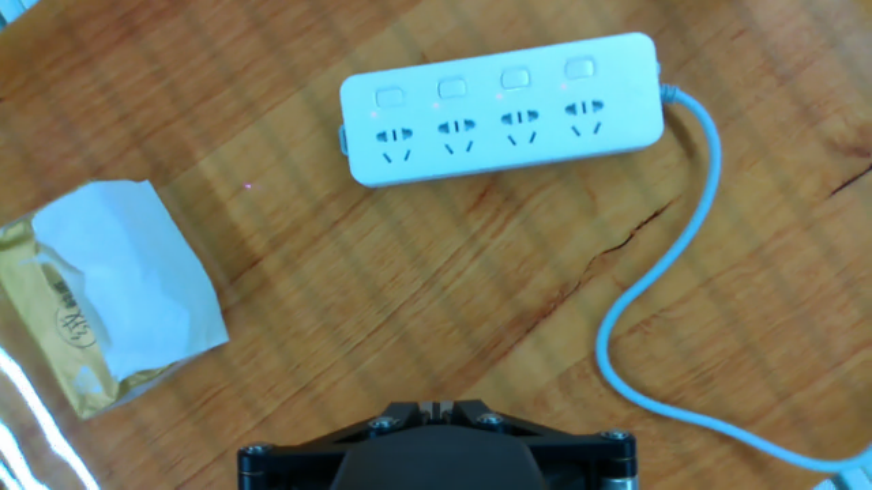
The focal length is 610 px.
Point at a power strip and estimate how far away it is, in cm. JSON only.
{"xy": [537, 106], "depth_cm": 40.7}
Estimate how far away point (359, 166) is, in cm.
41.3
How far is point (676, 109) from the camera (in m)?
0.430
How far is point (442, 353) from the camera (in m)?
0.447
